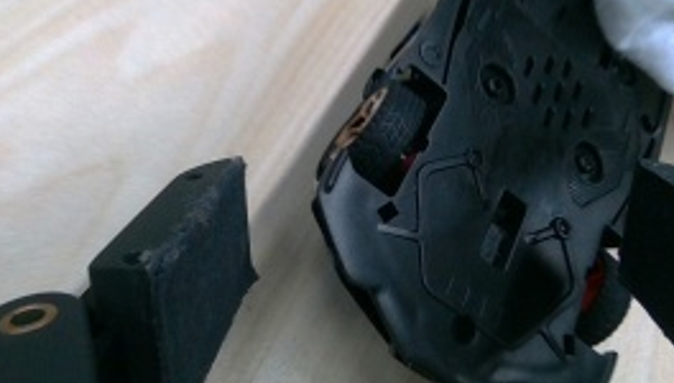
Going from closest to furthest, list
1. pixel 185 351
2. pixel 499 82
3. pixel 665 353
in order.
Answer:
pixel 185 351, pixel 499 82, pixel 665 353

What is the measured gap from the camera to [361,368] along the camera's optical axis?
0.378 ft

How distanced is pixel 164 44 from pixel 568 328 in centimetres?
11.1

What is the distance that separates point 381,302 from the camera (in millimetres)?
81

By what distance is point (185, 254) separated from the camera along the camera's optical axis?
0.07 metres

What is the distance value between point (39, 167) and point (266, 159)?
0.05m

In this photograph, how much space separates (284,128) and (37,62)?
56 mm

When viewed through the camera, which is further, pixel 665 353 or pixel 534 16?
pixel 665 353

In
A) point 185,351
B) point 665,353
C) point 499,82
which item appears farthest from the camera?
point 665,353

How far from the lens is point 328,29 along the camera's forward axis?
0.15 meters

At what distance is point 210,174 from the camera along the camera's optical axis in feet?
0.29

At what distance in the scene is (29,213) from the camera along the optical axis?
0.374 ft

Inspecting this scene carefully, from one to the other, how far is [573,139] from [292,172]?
6.3 cm

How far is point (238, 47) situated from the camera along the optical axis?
14.3 cm

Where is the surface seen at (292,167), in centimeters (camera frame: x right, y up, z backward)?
(-1.0, 0.6, -13.2)

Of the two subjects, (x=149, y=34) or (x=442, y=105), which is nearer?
(x=442, y=105)

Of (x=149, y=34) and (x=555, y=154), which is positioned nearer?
(x=555, y=154)

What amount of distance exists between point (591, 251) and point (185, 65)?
0.331 feet

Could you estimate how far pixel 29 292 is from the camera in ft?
0.35

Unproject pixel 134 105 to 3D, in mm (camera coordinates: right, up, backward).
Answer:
(-46, 20, -129)

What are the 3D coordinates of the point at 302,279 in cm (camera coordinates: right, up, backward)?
(-0.7, -1.9, -12.0)

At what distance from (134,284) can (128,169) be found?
63mm

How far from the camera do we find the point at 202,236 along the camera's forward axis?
0.08m
